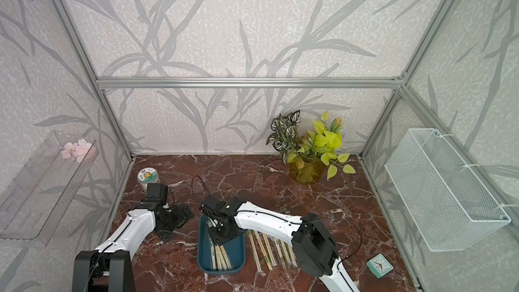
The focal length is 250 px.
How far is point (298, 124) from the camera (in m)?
0.99
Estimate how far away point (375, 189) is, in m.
1.15
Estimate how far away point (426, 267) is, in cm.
87.7
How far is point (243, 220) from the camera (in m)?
0.65
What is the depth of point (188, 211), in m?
0.83
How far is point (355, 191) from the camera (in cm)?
109.3
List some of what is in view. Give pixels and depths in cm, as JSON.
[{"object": "pink flower decoration", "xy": [81, 149], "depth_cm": 77.2}, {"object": "potted green plant", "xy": [305, 155], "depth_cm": 98.1}, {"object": "small teal alarm clock", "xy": [378, 264], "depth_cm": 86.0}]
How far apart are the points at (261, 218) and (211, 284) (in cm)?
37.1
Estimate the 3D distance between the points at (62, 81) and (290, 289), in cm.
102.1
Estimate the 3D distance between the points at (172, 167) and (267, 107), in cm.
52.8
